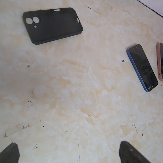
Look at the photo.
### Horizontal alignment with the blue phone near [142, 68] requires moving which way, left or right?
Right.

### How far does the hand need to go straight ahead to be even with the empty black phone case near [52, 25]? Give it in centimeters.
26.5 cm.

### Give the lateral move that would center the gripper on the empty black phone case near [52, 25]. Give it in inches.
Left by 1.4 in.

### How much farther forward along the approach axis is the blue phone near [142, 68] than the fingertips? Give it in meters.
0.293 m.

